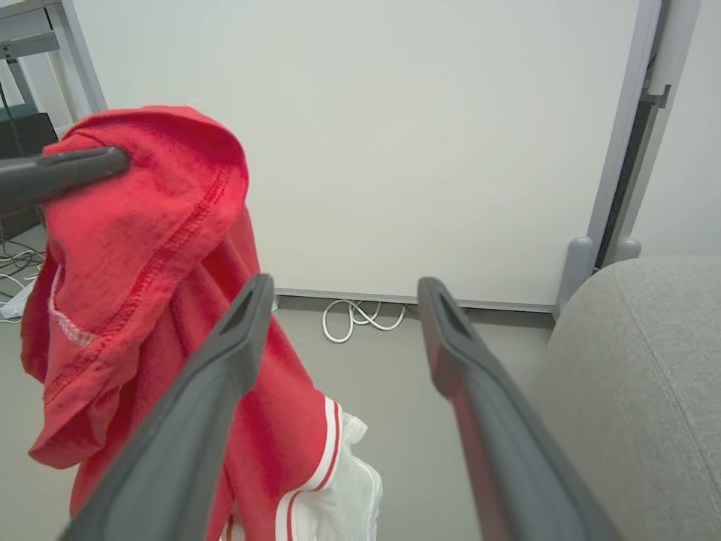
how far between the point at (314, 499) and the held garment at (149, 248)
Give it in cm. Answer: 20.1cm
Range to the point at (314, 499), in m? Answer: 0.245m
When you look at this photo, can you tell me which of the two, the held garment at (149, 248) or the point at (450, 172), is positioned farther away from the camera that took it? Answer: the point at (450, 172)
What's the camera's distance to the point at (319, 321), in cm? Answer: 91.1cm
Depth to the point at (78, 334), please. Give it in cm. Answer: 13.0cm
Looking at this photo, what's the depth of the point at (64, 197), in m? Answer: 0.132m
